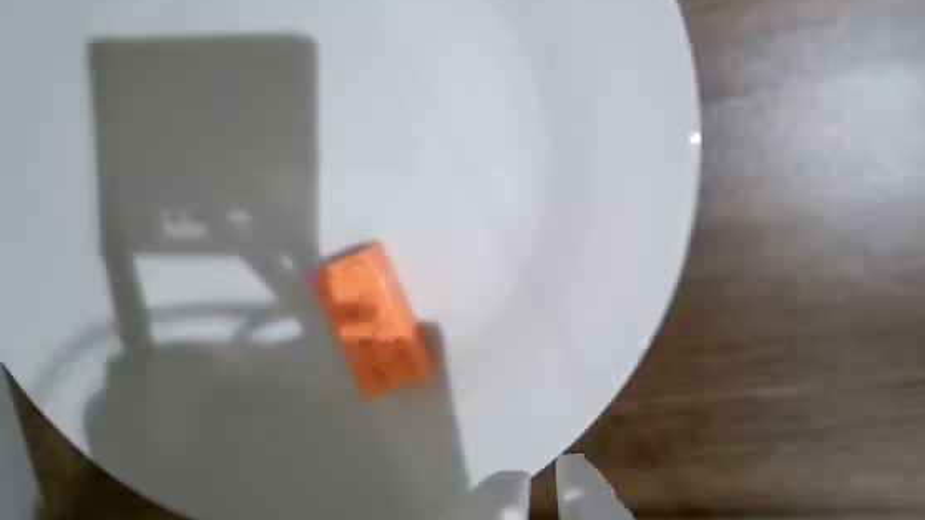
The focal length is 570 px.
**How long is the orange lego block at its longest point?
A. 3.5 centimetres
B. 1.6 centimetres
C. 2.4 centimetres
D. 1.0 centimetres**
A

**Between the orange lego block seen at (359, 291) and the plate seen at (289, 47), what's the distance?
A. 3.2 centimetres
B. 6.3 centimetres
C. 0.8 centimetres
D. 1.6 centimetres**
B

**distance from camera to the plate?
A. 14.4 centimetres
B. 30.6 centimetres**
A

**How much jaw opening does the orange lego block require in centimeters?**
1.9 centimetres

